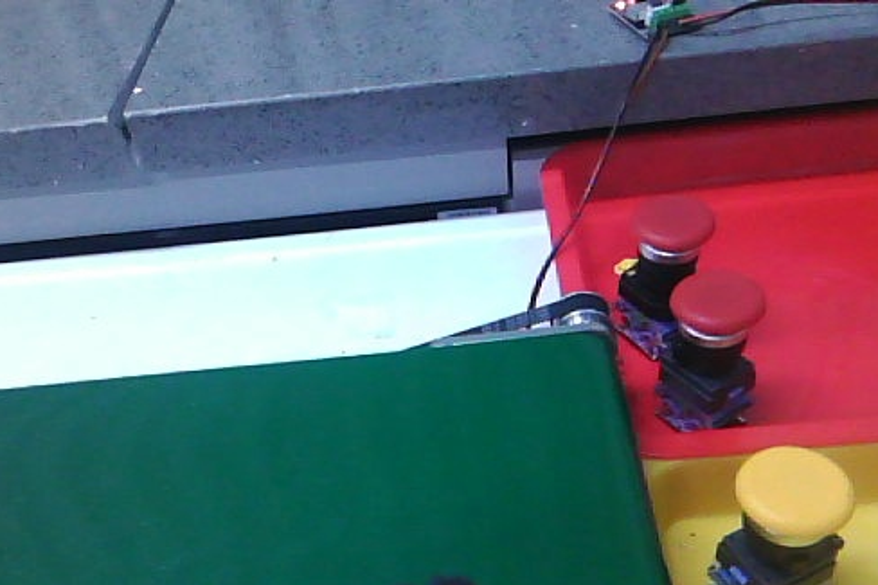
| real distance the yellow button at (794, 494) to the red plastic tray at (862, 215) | 11 in |
